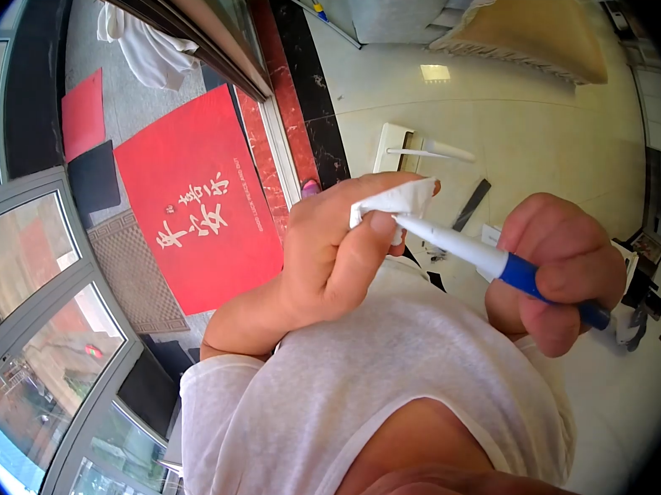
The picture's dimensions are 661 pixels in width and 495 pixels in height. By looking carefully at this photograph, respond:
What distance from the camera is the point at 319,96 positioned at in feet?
3.39

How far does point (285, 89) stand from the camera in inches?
39.89

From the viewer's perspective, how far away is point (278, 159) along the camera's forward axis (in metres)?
1.14

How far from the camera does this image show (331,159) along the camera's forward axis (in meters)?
1.17

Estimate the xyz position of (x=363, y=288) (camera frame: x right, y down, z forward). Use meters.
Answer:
(0.017, 0.021, 0.128)

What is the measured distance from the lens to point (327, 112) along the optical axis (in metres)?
1.07

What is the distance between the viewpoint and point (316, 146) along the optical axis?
113.2 cm

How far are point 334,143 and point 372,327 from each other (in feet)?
3.44

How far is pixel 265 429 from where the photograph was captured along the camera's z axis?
0.541 ft

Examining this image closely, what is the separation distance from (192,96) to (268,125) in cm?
44.3

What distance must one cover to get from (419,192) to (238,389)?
0.23 metres

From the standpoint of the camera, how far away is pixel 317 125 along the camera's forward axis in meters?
1.10

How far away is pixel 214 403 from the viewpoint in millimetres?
198

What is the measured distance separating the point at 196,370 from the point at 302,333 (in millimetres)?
134

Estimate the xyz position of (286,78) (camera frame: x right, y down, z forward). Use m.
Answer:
(-0.190, -0.784, 0.987)

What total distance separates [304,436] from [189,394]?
5.81 inches

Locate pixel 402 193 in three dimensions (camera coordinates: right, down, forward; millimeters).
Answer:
(31, -23, 107)

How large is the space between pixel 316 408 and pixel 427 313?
14.8 cm
